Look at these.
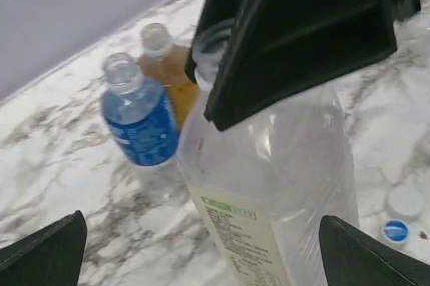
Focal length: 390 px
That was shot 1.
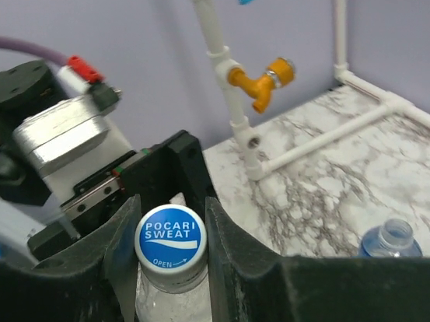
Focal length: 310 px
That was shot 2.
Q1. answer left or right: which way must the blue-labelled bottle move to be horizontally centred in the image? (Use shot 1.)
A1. right

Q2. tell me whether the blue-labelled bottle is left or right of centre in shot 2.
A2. right

